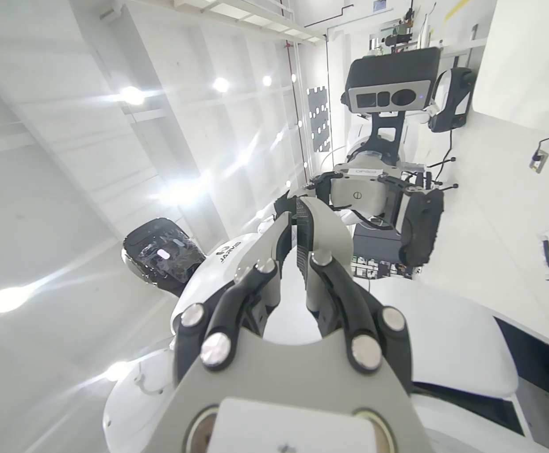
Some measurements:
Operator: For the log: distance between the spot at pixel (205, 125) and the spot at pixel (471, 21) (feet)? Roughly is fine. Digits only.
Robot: 15
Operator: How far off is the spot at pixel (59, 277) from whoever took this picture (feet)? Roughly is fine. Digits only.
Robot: 11
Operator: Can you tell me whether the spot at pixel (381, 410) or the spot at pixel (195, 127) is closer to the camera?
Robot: spot at pixel (381, 410)
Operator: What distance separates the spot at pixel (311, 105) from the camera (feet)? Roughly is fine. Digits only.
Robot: 20
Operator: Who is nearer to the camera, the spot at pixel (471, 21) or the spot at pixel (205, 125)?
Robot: spot at pixel (471, 21)
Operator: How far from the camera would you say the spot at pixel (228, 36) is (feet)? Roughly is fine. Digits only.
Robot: 14
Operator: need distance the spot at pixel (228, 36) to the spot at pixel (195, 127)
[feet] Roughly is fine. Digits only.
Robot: 8
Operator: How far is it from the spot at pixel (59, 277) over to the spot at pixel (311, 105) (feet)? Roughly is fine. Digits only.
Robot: 24
